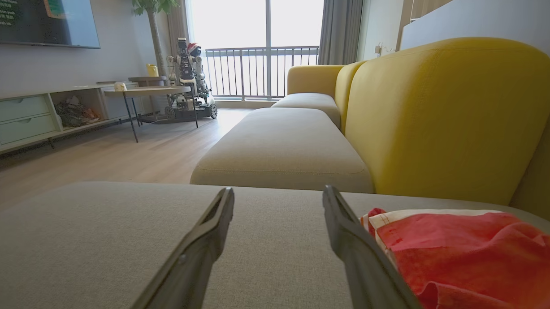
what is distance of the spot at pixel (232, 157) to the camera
69.9 cm
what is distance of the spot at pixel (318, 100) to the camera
188.3 cm
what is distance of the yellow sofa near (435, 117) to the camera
50.7 cm
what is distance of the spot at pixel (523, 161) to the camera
46.9 cm
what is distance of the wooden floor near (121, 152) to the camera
183.7 cm
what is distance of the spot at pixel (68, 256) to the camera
27.8 cm
